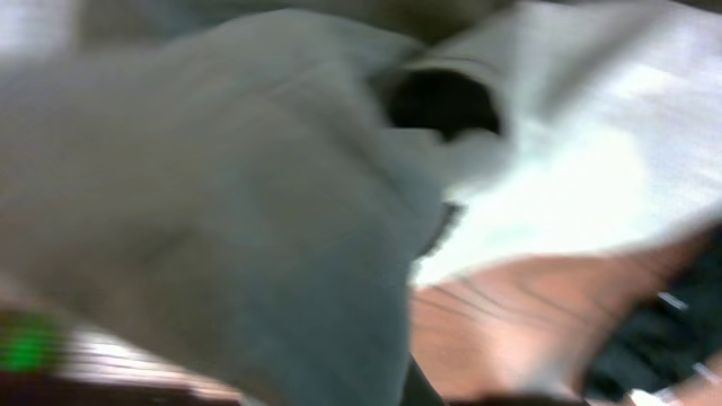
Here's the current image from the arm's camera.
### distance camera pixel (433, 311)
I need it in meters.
Roughly 0.315 m

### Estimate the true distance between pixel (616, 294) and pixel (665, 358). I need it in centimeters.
Roughly 13.6 cm

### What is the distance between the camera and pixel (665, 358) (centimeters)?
Roughly 49.3 cm

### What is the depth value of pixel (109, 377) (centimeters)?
Roughly 21.3 cm

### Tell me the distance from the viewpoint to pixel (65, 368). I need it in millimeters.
Roughly 200 mm

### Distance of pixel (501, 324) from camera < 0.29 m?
No

